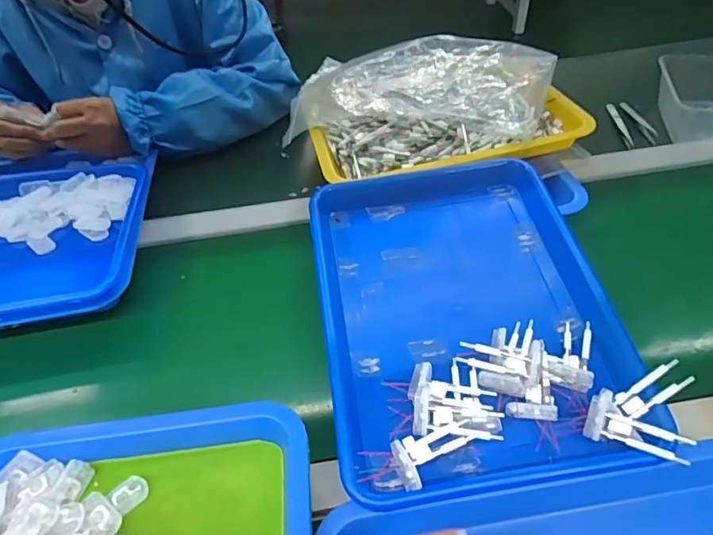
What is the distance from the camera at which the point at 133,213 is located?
555mm

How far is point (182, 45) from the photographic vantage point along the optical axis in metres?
0.759

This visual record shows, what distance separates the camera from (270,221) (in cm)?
57.2

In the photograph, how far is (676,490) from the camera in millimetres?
367

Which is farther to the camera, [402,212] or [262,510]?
[402,212]

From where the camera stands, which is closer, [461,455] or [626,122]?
[461,455]

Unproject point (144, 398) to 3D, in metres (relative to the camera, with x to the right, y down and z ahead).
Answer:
(-0.243, 0.151, 0.564)

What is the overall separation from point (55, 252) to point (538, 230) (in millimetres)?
528

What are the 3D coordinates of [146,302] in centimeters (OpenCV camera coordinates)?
(-24.1, 4.0, 56.5)

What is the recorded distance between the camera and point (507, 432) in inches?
14.99

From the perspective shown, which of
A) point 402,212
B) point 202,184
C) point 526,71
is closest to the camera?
point 402,212

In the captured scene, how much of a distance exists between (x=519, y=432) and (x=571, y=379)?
6.2 cm

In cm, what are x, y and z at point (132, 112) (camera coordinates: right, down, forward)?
(-29.9, -20.7, 65.5)

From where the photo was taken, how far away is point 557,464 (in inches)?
14.62

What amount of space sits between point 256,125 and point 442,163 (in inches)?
12.70

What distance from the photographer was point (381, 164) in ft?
1.951

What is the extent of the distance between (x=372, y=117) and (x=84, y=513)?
19.98 inches

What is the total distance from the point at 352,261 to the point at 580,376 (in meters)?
0.232

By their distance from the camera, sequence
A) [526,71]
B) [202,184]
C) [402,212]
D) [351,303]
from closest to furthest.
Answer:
[351,303]
[402,212]
[526,71]
[202,184]

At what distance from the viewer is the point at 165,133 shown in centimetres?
69.2

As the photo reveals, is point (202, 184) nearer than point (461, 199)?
No

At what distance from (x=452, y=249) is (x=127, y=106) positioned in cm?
46.9

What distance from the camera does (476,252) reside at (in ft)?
1.648
